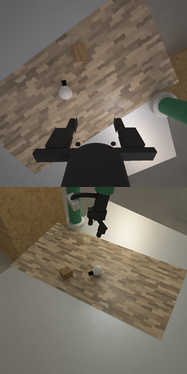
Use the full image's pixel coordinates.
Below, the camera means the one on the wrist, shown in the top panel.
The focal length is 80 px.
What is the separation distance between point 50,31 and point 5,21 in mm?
117

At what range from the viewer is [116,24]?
0.239 m

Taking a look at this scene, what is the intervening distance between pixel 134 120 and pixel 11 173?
52.3cm

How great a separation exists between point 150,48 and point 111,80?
0.530 feet

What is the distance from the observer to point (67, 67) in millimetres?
256

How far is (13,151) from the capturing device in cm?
30.0

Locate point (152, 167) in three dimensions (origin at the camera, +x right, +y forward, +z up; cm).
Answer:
(112.5, 142.4, -142.8)

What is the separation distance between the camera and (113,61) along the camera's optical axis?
0.255 meters

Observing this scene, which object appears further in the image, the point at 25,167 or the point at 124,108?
the point at 25,167

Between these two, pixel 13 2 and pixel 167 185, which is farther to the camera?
pixel 167 185

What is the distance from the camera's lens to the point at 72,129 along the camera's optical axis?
0.367 ft

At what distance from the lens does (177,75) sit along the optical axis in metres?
0.877

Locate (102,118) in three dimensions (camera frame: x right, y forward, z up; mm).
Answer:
(33, 286, -91)

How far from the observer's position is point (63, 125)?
11.30 inches

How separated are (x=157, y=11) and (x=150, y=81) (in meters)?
1.393

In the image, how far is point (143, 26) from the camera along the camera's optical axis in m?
0.241

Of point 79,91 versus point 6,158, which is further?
point 6,158
